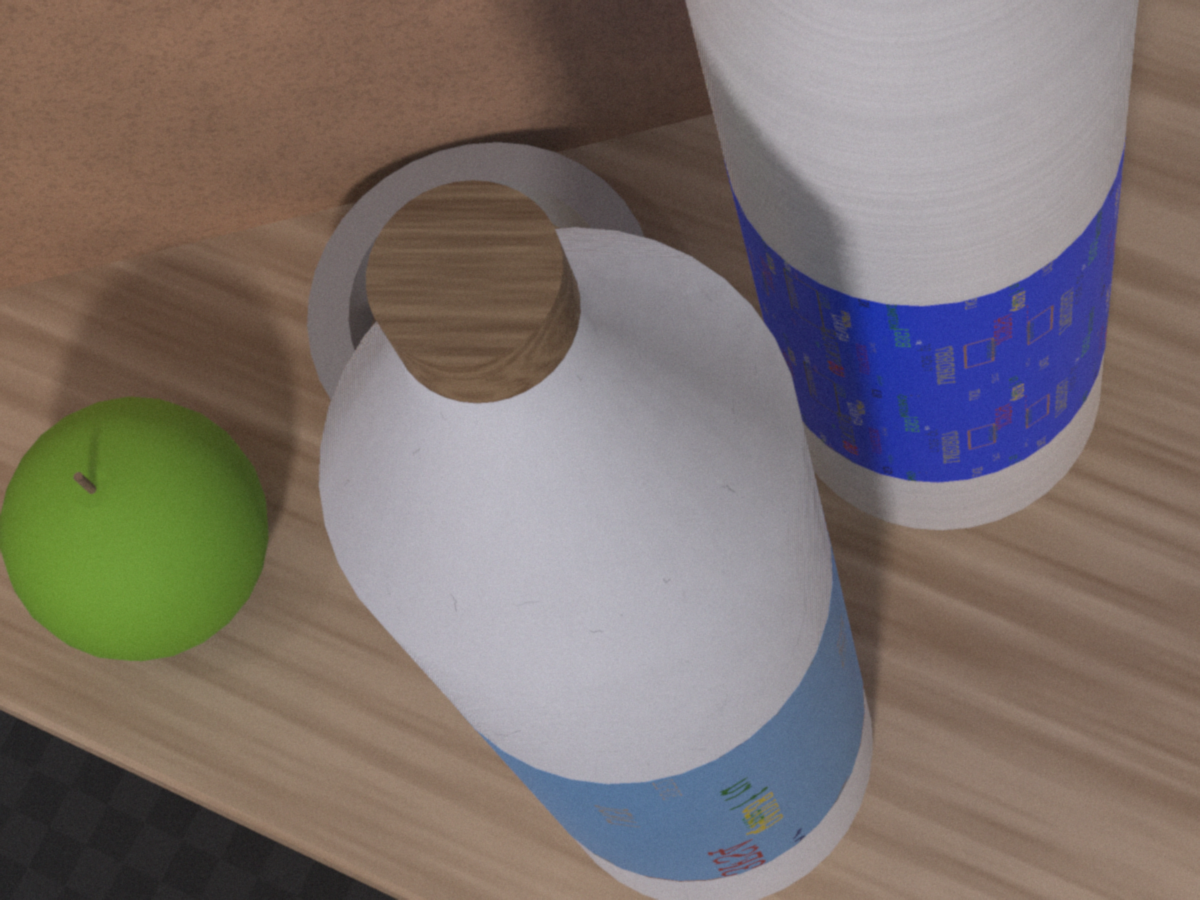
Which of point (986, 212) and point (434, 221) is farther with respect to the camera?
point (986, 212)

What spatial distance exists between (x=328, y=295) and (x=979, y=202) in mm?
263

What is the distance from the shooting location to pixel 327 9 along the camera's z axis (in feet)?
2.03

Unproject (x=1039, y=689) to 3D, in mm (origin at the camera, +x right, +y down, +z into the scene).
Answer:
(117, 64, 633)

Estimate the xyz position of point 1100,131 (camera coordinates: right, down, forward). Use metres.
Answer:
(0.099, -0.063, 0.473)

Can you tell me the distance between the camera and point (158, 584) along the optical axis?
2.047 ft

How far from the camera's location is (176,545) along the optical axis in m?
0.62

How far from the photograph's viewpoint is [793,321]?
55.2cm

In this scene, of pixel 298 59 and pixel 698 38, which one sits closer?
pixel 698 38

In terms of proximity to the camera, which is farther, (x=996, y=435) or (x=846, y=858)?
(x=846, y=858)

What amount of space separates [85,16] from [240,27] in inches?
1.59

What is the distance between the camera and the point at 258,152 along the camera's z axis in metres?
0.68

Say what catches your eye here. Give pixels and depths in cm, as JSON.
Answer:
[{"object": "bottle", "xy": [602, 539], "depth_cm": 39.0}]

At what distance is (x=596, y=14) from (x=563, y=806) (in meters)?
0.23

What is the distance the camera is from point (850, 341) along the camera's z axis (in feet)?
1.76

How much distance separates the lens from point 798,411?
422mm

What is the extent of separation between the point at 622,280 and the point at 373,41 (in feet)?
0.87

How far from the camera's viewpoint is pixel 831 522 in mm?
658
